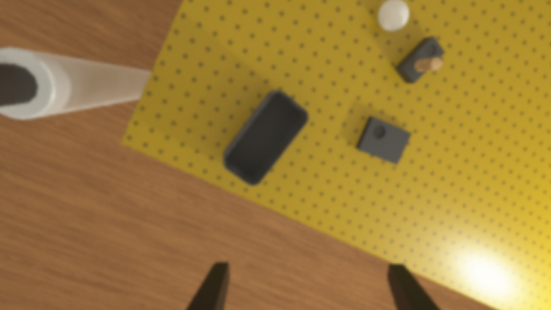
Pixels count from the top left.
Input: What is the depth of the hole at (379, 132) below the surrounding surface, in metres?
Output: about 0.008 m
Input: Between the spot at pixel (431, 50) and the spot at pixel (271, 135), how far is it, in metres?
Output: about 0.277 m
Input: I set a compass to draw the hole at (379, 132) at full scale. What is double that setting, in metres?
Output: about 0.021 m
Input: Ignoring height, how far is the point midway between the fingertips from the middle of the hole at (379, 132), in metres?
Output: about 0.208 m
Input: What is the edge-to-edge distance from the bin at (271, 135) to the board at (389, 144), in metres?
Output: about 0.105 m
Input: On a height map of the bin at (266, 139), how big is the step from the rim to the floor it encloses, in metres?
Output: about 0.050 m
